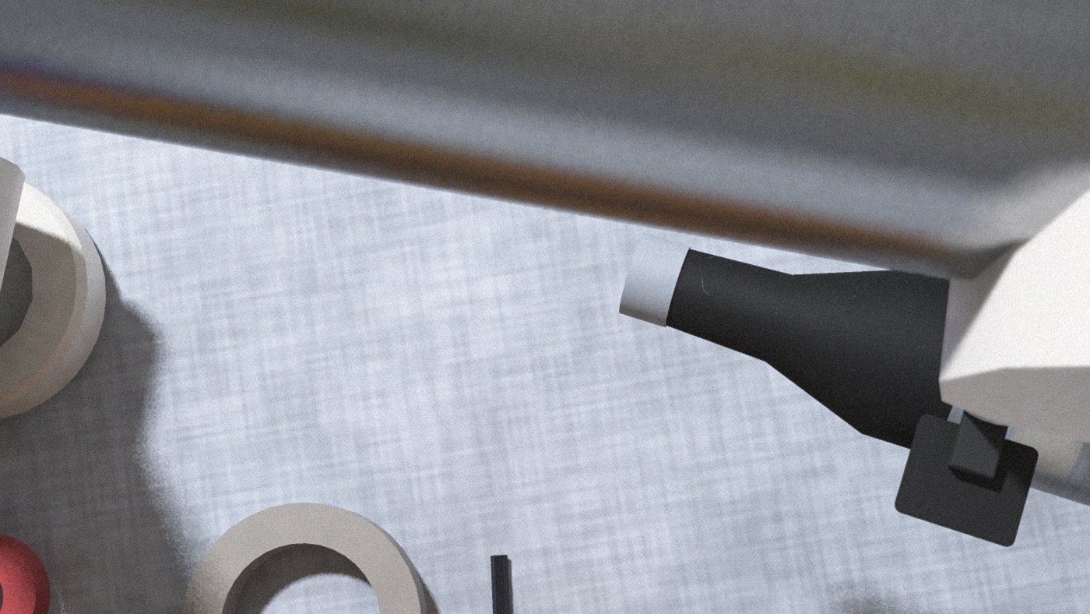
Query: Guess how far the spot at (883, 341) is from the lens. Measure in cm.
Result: Approximately 48.8cm.
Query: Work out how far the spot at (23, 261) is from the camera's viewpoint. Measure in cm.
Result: The camera is 71.7cm from the spot at (23, 261).
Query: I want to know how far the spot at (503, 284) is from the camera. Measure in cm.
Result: 74.9cm from the camera.
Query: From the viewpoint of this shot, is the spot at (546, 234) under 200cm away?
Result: Yes
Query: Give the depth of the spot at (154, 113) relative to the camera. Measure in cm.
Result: Close to 20.3cm.
